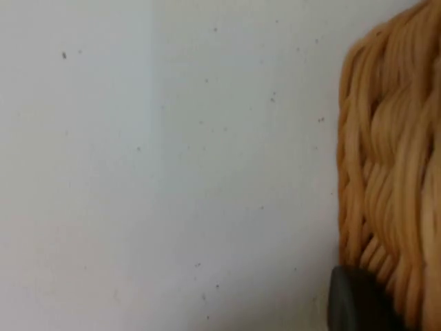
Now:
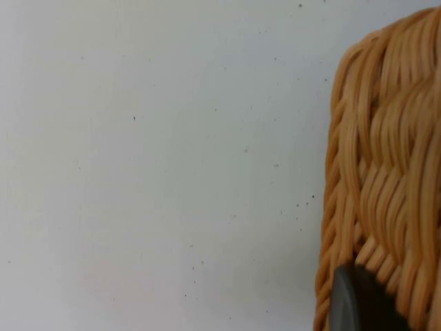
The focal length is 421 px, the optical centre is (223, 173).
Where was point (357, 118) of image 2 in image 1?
moved
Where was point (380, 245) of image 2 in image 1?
moved
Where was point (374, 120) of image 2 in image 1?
moved
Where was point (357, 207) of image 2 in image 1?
moved
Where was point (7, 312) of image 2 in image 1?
out of view
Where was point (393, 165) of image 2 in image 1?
moved
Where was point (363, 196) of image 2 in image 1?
moved
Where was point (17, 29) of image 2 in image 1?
out of view
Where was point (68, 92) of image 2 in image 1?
out of view
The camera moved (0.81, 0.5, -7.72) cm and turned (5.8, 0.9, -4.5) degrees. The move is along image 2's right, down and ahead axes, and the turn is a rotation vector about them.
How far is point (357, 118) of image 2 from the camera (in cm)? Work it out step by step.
In image 1: it moved, so can't triangulate
Depth by eye ≈ 12.4 cm
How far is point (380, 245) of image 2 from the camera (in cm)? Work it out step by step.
In image 1: it moved, so can't triangulate
Depth by eye ≈ 11.4 cm
